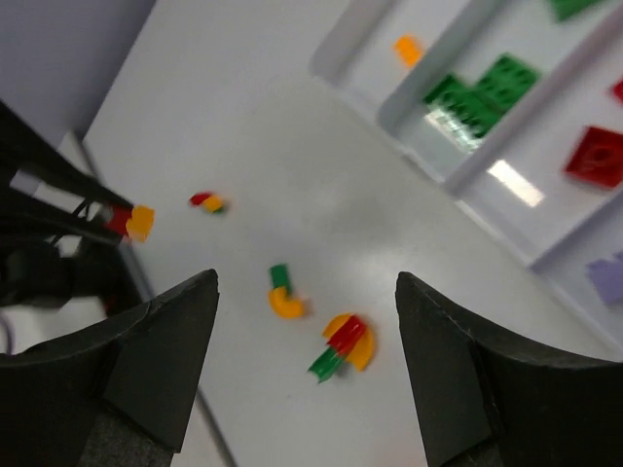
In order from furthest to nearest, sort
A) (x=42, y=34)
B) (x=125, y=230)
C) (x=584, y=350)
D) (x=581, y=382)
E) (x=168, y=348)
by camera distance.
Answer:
(x=42, y=34) → (x=584, y=350) → (x=125, y=230) → (x=168, y=348) → (x=581, y=382)

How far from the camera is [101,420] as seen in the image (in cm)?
7.1

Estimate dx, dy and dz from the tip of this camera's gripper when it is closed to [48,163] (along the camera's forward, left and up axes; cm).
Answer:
(5.6, 14.1, 5.5)

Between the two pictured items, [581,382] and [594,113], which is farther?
[594,113]

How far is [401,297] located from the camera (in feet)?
0.445

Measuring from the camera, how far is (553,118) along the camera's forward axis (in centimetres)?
26.8

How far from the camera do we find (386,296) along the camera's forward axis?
1.088ft

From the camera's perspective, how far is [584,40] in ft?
0.802

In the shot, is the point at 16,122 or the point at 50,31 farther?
the point at 50,31

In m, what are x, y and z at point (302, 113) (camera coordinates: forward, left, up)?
(0.395, 0.017, 0.122)

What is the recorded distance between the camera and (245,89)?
1.451 ft

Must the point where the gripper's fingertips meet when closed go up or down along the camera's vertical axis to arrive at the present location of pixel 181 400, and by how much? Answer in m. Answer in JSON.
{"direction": "down", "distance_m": 0.031}

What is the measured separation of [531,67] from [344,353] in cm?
26.8

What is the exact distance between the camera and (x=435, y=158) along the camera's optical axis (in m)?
0.312

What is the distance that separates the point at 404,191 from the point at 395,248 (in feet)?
0.164

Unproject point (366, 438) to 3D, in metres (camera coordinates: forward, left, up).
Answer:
(0.332, -0.042, -0.181)

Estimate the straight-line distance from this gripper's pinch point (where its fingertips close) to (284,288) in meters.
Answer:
0.237

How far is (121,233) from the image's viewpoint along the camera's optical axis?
229 mm

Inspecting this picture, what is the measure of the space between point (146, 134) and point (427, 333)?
0.551 m

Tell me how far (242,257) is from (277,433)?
0.610 feet

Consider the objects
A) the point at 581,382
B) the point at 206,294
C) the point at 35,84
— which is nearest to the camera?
the point at 581,382

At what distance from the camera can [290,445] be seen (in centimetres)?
37.5

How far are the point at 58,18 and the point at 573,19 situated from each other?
639mm

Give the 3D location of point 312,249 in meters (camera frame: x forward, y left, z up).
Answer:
(0.377, 0.006, -0.018)

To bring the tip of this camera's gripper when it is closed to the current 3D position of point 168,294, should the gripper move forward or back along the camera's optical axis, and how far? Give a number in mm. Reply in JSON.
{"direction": "back", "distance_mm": 35}

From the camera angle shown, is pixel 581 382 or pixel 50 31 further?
pixel 50 31

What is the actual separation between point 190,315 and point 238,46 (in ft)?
1.382
